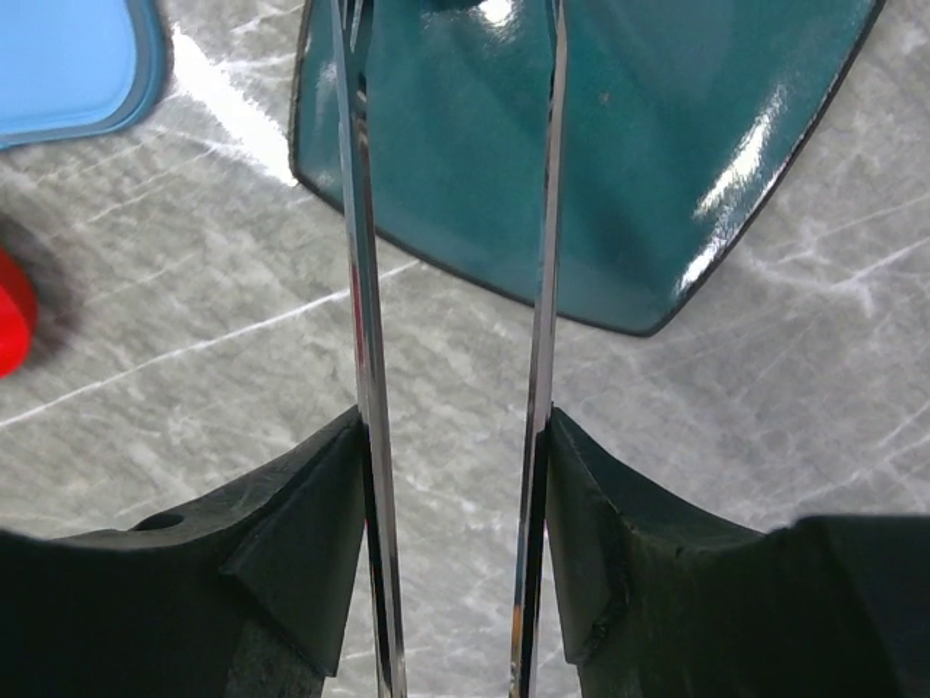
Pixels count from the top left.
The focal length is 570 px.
To bring the tool in line with the dark teal plate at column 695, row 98, nudge it right.
The along-axis distance from the fingertips to the blue lid works out to 0.16m.
Relative to my fingers, the blue lid is on my left.
The approach depth from the fingertips to the dark teal plate is about 0.13m.
